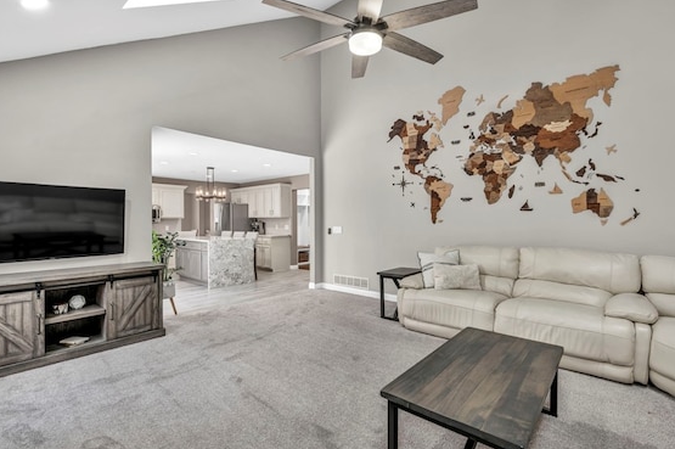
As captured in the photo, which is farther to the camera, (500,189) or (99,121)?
(500,189)

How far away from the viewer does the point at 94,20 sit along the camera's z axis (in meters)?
2.73

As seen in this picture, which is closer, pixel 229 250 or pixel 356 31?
pixel 356 31

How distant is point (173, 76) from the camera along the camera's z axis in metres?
4.10

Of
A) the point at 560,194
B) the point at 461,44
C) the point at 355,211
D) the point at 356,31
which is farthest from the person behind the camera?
the point at 355,211

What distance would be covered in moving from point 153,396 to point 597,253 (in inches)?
165

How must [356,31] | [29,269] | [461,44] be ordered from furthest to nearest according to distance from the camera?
[461,44]
[29,269]
[356,31]

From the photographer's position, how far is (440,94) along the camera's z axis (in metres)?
4.73

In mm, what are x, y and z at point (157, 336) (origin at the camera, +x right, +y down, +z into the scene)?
(-1934, 1206, 3526)

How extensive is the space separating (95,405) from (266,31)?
5265mm

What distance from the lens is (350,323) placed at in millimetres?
4041

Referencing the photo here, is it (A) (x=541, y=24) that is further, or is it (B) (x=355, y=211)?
(B) (x=355, y=211)

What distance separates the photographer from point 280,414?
2121 millimetres

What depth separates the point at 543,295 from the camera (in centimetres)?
344

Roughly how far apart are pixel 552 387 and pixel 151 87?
4.79 m

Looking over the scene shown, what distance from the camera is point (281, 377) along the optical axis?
2.63 m

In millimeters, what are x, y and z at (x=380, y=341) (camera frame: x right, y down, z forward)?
(446, 1226, 3438)

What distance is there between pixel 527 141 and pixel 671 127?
1.24 metres

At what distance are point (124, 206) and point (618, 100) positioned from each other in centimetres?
541

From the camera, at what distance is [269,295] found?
5672 mm

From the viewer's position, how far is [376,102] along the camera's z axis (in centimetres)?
543

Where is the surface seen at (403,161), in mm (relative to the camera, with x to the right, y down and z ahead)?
(1003, -958, 5082)

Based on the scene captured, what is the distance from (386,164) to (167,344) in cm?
384
